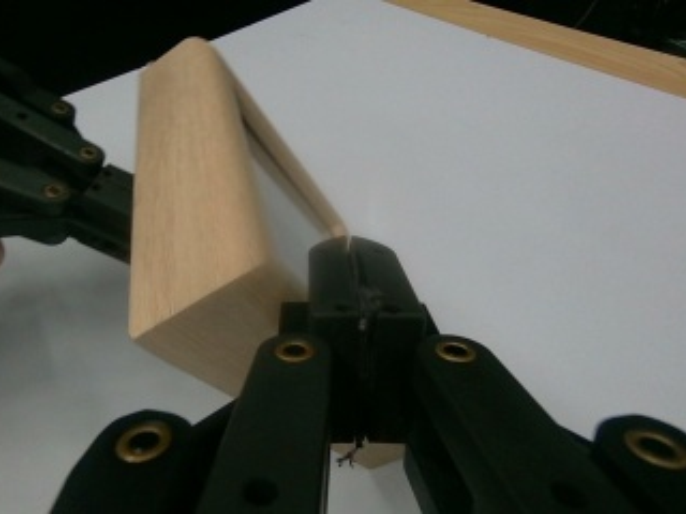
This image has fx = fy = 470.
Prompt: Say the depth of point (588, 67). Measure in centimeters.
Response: around 39.8 cm

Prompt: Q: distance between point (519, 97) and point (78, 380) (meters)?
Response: around 0.330 m

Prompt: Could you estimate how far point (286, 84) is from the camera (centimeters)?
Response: around 37.9 cm

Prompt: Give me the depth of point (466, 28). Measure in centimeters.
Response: around 46.4 cm

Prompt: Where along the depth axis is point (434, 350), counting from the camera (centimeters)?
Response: around 7.3 cm

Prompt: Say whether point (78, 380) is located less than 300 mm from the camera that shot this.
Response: yes

